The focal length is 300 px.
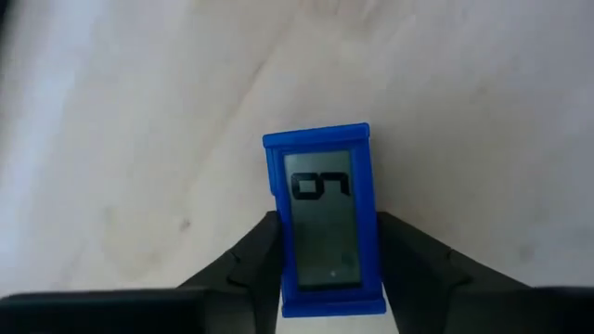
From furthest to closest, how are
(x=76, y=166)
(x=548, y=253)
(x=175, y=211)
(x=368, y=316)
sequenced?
(x=76, y=166) → (x=175, y=211) → (x=368, y=316) → (x=548, y=253)

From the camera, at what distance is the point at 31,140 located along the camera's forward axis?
0.587 feet

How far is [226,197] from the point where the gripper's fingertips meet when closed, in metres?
0.051

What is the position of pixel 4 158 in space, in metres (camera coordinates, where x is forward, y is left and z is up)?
(0.190, 0.188, 0.008)

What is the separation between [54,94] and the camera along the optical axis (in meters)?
0.168

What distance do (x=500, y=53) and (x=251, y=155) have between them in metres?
0.096

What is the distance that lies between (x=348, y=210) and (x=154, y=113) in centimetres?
10.6

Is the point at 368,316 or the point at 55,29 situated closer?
the point at 368,316

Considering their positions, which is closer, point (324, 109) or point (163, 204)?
point (324, 109)

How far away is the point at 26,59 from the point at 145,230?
0.125 metres

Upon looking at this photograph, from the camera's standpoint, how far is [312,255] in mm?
101

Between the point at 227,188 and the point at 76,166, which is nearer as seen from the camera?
the point at 227,188

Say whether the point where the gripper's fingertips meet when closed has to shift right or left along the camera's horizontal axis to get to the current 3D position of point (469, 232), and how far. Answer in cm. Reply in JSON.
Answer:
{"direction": "right", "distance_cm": 4.9}

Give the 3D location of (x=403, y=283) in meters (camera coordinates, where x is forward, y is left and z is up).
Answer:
(0.080, -0.028, -0.030)

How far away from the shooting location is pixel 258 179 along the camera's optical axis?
129mm

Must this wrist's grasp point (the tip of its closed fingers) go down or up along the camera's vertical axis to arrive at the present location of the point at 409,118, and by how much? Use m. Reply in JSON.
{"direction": "up", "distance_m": 0.037}

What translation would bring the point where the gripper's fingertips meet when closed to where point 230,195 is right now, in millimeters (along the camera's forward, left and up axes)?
(25, 41, 8)

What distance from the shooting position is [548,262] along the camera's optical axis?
0.316ft

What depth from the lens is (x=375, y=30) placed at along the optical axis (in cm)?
10.7

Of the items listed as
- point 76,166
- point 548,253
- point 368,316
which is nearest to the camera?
point 548,253

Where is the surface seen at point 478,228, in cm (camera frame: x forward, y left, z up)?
(10.2, -6.1, -2.0)

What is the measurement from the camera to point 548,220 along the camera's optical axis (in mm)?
95

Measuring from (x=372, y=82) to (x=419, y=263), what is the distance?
66 mm

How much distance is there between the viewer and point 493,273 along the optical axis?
6.3 cm

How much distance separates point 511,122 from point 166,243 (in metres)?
0.155

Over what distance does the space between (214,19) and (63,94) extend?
0.342ft

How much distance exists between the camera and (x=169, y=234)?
14.9cm
